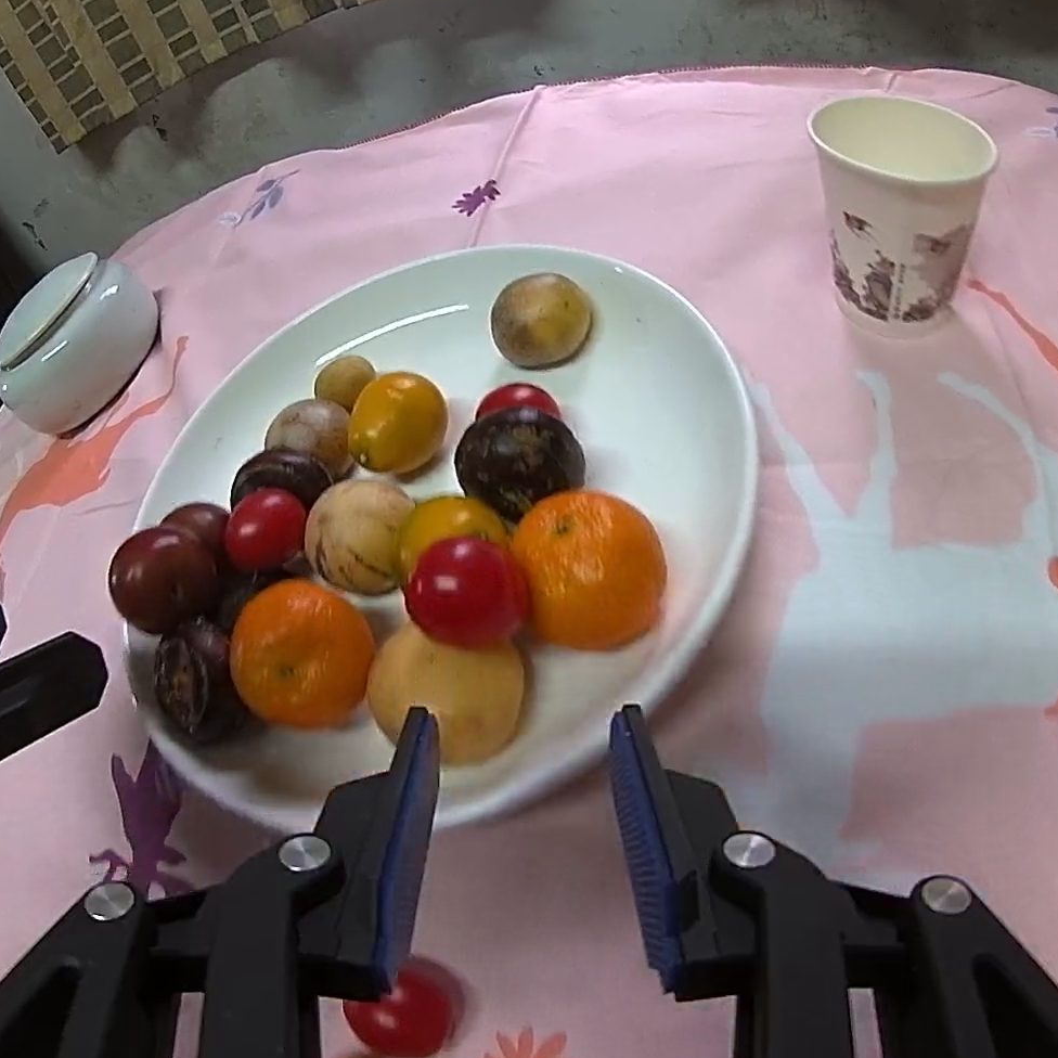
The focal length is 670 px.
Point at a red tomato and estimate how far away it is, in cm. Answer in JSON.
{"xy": [467, 596], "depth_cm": 16.8}
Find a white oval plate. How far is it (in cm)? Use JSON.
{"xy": [654, 400], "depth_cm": 24.5}
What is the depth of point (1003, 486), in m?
0.187
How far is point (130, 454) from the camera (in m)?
0.342
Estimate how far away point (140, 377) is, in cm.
38.9
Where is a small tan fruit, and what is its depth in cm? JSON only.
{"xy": [473, 689], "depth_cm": 17.9}
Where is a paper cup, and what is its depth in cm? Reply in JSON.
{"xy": [925, 146], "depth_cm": 19.3}
